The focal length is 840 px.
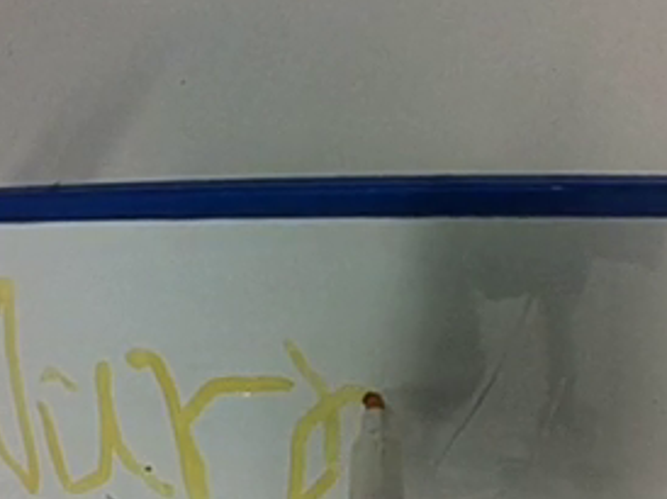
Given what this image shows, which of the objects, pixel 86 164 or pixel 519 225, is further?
pixel 86 164

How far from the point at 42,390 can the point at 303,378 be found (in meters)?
0.057

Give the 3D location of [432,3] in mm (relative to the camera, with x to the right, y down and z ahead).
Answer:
(54, -136, 448)

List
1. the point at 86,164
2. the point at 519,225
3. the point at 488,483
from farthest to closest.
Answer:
the point at 86,164
the point at 488,483
the point at 519,225

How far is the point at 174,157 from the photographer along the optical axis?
1.362 ft

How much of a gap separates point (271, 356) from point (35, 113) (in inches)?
14.04

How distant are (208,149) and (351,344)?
0.934 feet

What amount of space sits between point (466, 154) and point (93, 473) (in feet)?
0.852

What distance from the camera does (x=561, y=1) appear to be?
0.434m

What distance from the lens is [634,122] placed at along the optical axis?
0.380m

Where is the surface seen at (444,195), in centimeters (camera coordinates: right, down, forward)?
(1.7, -0.8, 13.0)

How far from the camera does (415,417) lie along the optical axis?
149 mm

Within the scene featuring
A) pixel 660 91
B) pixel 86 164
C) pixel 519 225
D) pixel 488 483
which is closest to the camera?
pixel 519 225

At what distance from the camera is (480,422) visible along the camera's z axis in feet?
0.479

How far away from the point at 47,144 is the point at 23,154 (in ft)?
0.050

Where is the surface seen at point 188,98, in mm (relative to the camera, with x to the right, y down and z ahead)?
(-77, -80, 437)

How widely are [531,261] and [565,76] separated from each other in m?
0.298

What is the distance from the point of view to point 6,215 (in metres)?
0.149

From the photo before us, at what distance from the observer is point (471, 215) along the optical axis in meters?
0.130

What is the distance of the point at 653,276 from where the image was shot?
0.419ft

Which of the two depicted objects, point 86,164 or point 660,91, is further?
point 86,164

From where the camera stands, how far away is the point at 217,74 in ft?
1.455

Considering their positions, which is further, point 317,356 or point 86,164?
point 86,164
